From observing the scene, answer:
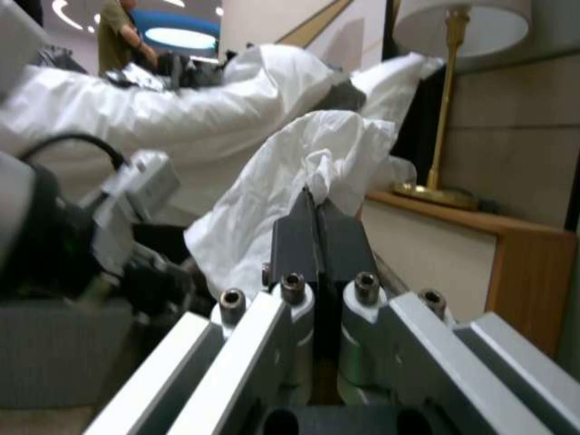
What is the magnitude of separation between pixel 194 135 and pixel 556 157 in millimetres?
864

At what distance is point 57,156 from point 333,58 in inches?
49.39

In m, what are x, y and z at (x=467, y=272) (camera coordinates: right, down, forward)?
(0.348, 0.081, 0.572)

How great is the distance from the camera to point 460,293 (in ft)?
1.91

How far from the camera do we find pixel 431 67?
3.141 ft

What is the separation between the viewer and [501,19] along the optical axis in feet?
2.49

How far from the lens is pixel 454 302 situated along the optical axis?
1.942 ft

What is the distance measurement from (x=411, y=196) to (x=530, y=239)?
0.26 m

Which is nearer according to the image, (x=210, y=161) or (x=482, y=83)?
(x=210, y=161)

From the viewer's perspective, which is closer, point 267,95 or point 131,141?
point 131,141

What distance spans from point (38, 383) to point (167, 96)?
0.52 meters

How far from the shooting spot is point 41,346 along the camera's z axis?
0.59 meters

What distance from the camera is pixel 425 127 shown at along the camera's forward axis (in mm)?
997

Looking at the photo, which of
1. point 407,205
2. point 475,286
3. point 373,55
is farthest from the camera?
point 373,55

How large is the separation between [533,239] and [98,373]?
0.93 m

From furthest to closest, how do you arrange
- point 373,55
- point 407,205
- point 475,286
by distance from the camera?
point 373,55 → point 407,205 → point 475,286

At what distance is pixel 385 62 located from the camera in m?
1.04

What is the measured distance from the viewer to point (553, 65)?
728 millimetres

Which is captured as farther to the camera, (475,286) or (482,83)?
(482,83)

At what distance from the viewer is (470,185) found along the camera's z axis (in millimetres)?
909

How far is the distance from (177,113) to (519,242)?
688 mm

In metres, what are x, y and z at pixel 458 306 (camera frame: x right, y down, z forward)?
(0.337, 0.133, 0.584)

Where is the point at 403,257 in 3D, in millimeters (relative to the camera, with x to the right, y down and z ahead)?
(276, 72, 710)
